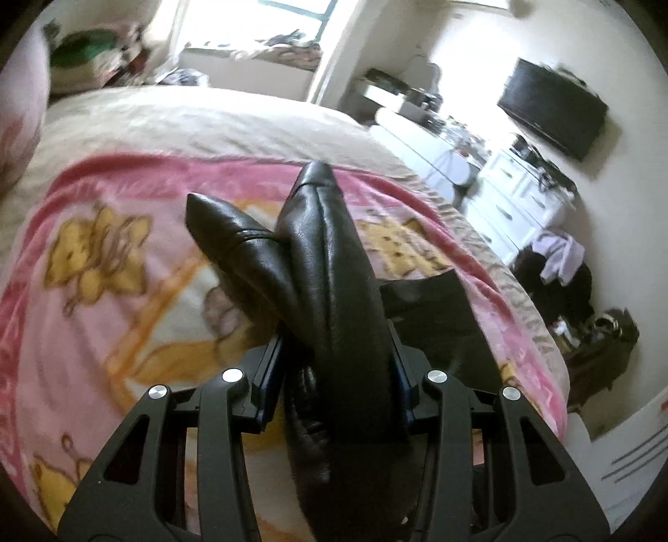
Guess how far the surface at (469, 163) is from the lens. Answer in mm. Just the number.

1366

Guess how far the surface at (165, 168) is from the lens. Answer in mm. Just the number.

421

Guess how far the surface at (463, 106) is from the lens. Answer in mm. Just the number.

1624

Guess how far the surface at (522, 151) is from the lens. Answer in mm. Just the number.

1188

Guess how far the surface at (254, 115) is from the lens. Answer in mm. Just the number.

870

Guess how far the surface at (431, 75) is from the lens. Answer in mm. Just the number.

1849

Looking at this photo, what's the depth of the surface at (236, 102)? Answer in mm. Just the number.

956

